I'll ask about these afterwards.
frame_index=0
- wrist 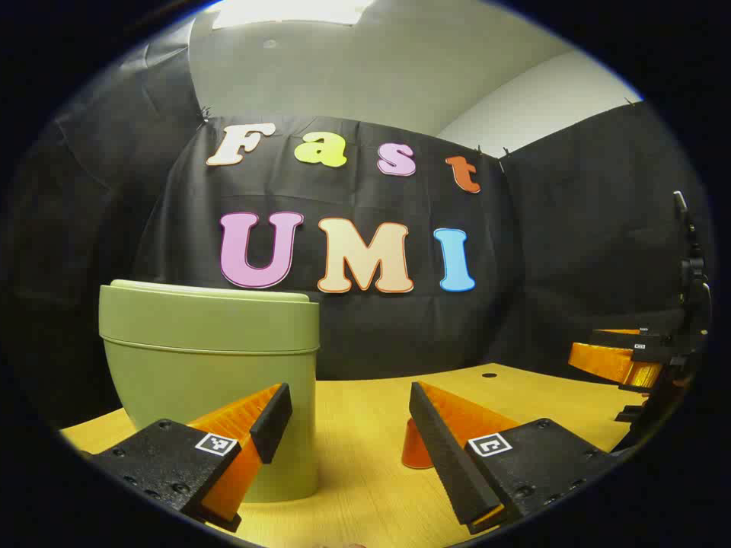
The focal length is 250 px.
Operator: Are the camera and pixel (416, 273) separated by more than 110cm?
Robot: No.
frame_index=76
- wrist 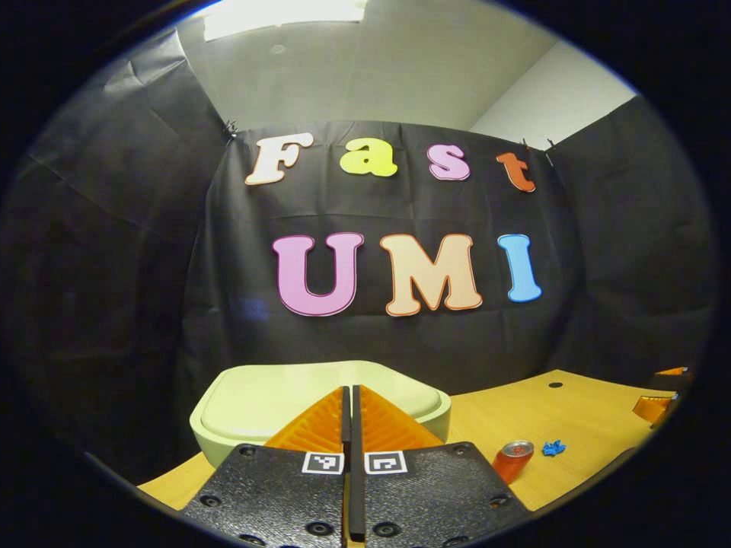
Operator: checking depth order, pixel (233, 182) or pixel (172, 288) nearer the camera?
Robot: pixel (172, 288)
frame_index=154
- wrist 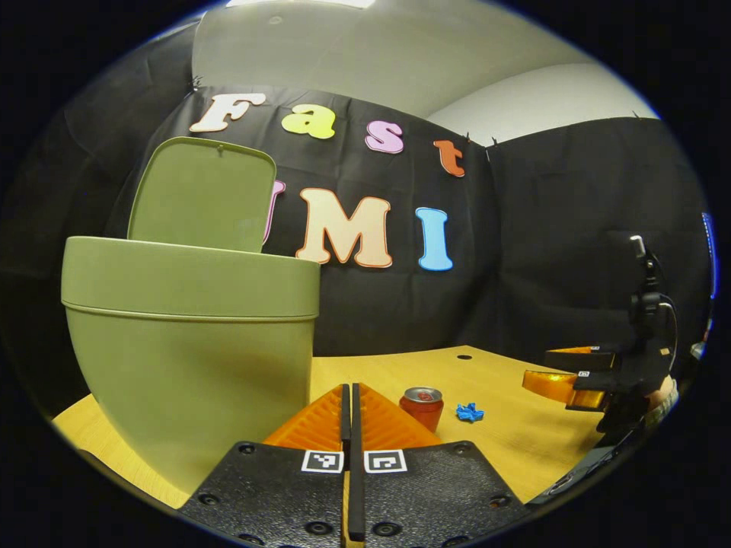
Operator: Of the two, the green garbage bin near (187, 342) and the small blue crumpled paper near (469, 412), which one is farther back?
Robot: small blue crumpled paper
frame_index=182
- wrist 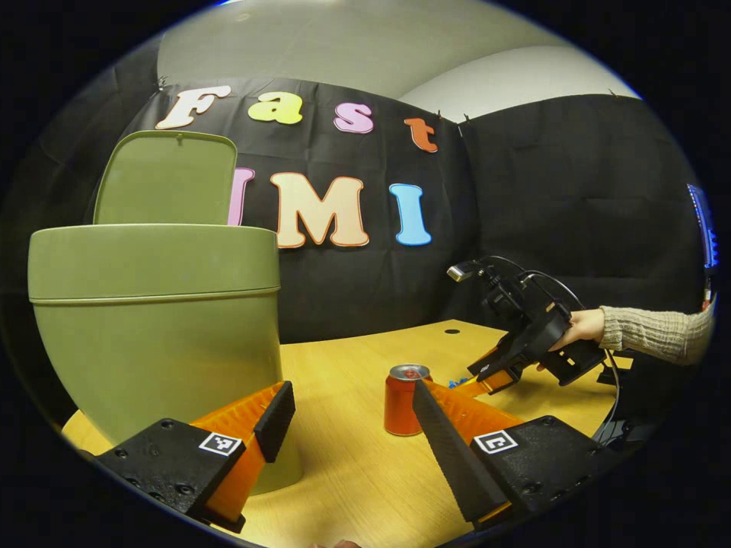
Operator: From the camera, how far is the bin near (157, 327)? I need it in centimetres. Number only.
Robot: 9.0
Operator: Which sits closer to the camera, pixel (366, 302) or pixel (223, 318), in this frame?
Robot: pixel (223, 318)
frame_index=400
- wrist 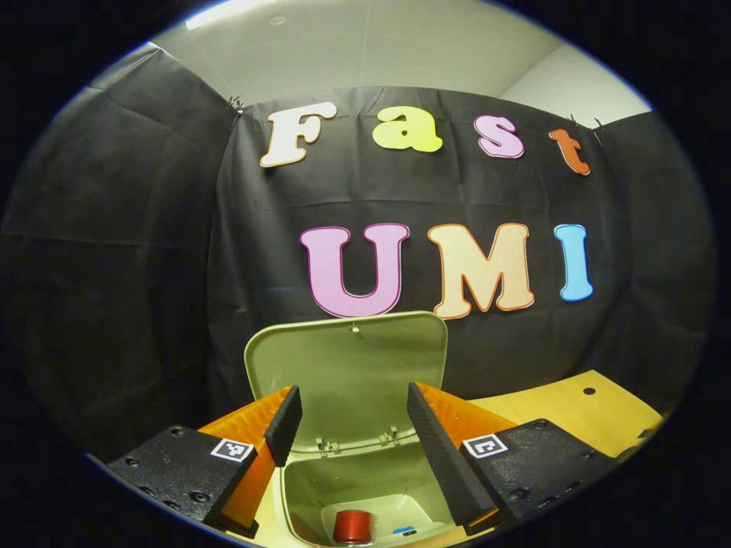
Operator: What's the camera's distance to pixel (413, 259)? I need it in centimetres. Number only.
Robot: 63.6
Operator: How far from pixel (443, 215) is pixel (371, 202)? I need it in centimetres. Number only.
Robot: 20.6
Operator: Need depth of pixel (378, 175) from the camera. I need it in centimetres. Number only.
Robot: 63.7
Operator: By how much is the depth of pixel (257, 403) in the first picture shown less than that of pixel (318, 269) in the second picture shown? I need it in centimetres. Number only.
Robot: 63.8
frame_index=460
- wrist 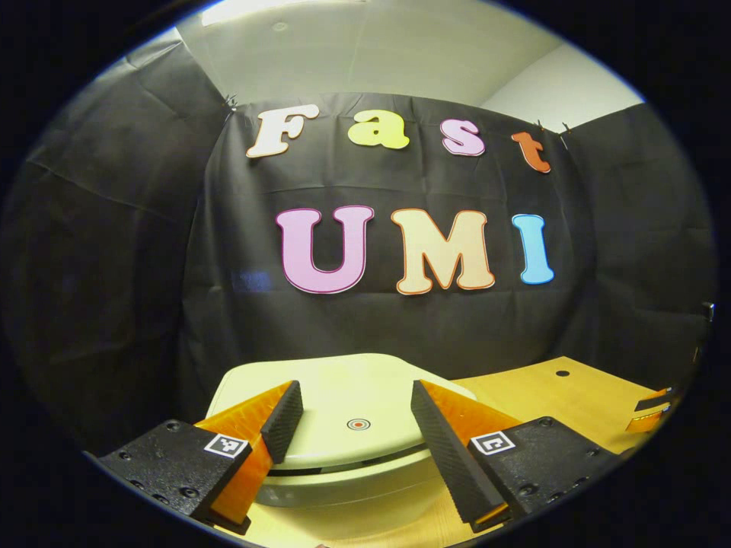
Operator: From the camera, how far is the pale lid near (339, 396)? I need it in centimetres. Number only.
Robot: 16.2
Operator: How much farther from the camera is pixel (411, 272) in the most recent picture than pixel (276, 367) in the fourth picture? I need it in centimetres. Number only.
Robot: 55.7
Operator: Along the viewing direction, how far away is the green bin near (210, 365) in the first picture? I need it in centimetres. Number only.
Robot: 12.5
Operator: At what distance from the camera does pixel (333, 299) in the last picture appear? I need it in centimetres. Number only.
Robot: 69.7
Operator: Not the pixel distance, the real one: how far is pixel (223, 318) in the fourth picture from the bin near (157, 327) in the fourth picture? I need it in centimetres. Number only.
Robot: 4.1
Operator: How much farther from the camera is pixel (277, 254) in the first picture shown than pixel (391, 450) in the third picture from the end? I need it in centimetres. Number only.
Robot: 54.6
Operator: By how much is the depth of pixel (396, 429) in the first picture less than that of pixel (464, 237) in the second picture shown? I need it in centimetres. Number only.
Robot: 43.7
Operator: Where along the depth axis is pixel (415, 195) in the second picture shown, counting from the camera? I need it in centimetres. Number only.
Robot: 81.5
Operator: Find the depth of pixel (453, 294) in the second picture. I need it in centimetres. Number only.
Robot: 74.3
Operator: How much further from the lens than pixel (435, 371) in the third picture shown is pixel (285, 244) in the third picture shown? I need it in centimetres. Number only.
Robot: 12.4
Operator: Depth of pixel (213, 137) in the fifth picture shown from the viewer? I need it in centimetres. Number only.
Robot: 57.1
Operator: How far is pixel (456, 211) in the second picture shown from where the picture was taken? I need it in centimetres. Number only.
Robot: 80.5
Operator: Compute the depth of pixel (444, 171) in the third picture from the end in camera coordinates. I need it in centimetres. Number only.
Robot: 98.3
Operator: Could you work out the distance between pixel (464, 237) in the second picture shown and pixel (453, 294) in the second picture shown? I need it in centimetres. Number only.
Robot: 23.5
